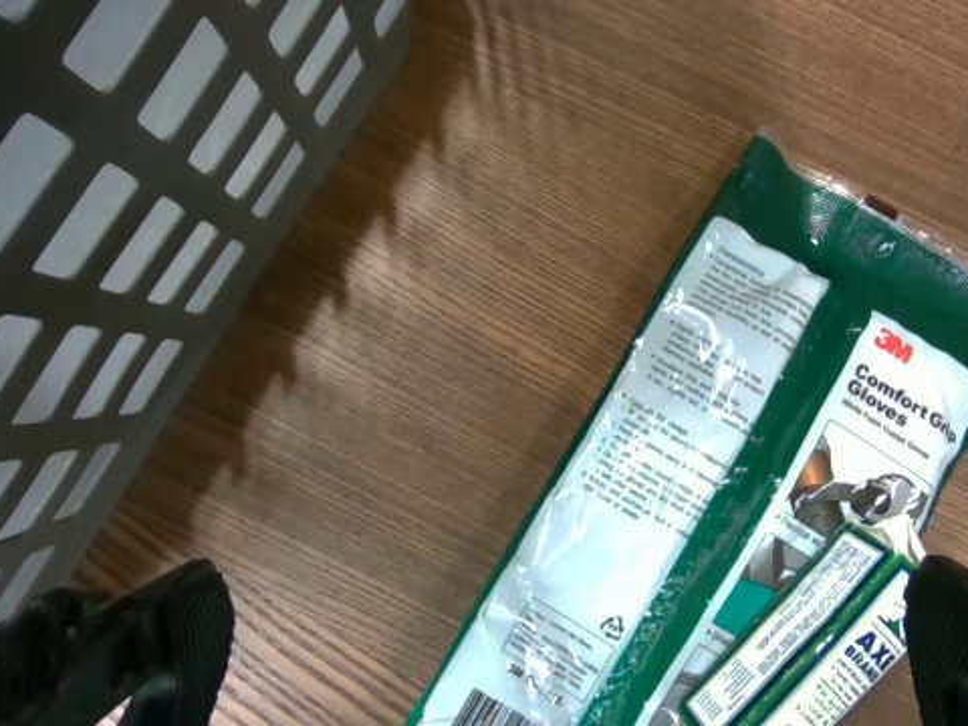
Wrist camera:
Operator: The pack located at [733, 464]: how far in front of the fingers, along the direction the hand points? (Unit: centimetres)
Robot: 13 cm
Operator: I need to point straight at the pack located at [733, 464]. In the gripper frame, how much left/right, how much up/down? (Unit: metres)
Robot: right: 0.06 m; down: 0.06 m
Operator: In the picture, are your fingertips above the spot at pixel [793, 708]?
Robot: yes
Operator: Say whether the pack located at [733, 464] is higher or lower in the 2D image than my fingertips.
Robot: higher
